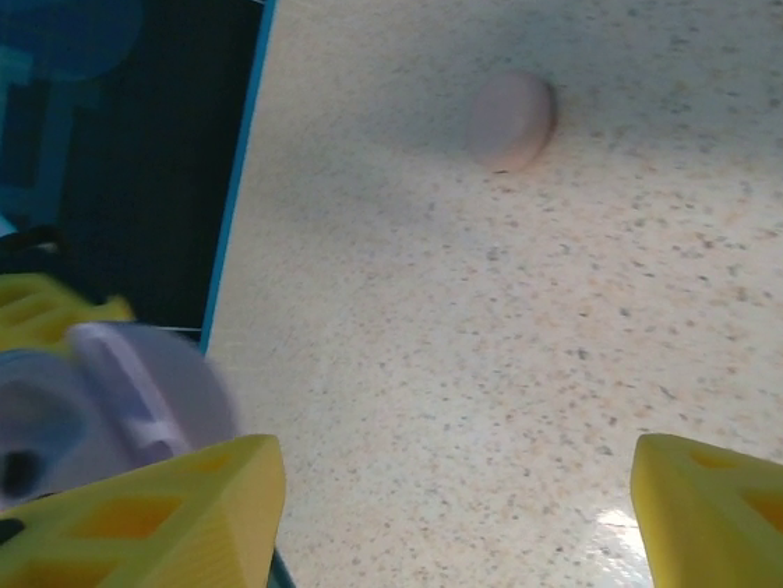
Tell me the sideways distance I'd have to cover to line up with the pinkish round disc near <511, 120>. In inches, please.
right by 1.0in
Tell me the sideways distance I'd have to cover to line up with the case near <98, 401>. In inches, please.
left by 2.6in
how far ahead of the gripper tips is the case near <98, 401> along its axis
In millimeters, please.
about 10mm
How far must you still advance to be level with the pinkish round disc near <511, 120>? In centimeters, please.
about 18.3cm
